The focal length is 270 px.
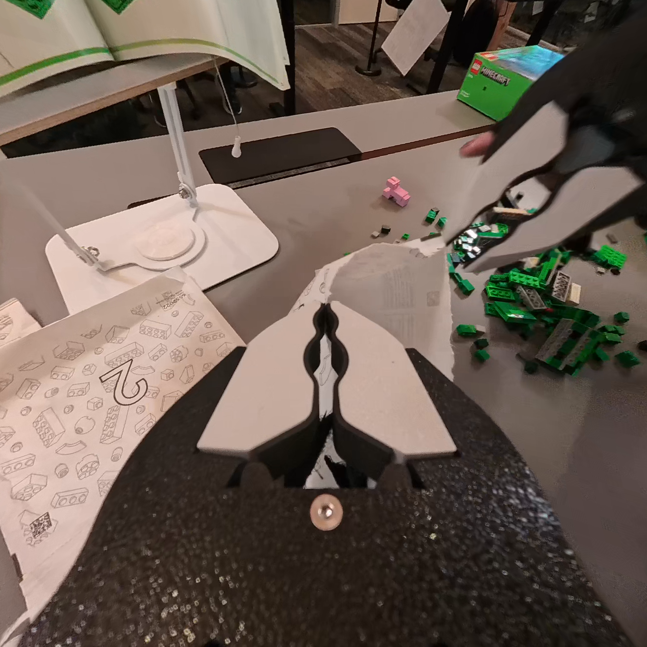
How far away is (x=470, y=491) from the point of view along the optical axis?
0.056 meters

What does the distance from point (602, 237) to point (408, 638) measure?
57.4 centimetres

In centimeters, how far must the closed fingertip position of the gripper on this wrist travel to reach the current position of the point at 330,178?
35.5

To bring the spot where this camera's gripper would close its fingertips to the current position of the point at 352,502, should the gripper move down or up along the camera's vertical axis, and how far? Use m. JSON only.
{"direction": "down", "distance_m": 0.043}

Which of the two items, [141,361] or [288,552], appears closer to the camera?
[288,552]

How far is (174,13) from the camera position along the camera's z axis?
0.550ft

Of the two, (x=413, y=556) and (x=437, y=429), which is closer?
(x=413, y=556)

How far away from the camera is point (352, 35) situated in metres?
2.998

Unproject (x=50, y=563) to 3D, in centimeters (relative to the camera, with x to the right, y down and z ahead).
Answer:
(-17.7, 15.6, 17.6)

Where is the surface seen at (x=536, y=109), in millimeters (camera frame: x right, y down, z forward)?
(124, -125, 159)

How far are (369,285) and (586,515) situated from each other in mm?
265

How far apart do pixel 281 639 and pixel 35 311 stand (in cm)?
36.8

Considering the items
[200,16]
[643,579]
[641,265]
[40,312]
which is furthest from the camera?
[641,265]

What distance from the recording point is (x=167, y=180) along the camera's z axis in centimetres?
38.9

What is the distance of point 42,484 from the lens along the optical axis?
197mm

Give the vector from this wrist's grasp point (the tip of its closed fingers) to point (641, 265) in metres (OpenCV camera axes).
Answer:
(0.444, -0.072, 0.236)

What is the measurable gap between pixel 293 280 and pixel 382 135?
1.266ft

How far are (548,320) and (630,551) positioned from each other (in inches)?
8.13

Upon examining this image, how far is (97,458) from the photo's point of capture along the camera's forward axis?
208 millimetres

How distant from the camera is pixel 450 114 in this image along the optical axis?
1.890ft

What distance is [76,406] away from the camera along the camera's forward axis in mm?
225

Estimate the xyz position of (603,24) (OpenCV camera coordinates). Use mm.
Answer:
(3335, -3560, 3231)

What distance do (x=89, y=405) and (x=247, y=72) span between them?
2.942 m

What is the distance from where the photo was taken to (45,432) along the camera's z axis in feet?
0.700

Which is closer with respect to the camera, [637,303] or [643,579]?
[643,579]

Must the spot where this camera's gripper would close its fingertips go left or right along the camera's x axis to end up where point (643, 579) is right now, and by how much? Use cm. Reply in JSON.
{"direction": "right", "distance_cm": 23.6}

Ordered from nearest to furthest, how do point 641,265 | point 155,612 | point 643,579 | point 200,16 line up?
point 155,612 < point 200,16 < point 643,579 < point 641,265
